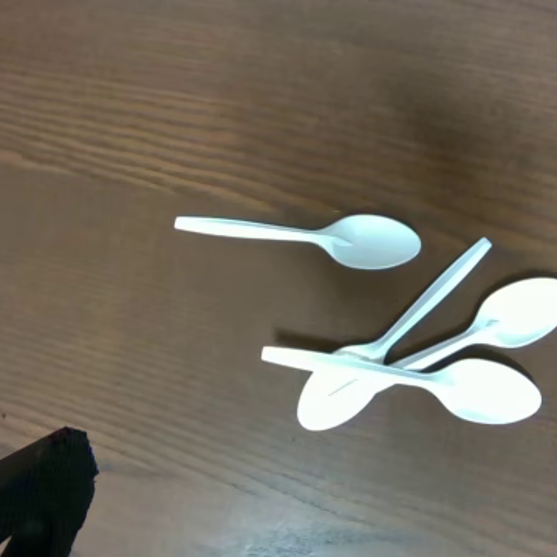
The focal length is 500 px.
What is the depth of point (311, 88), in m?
0.370
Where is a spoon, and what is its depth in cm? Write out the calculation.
Pixel: (489, 395)
Edge pixels: (265, 348), (540, 403)
Size in the image = √((540 − 265)² + (403 − 348)²) = 280 px
Actual size ≈ 17.2 cm
Distance = focal length × actual size ÷ size in the image = 500 × 17.2 ÷ 280 = 30.7 cm
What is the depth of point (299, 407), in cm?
31.0
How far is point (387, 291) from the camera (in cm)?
33.0
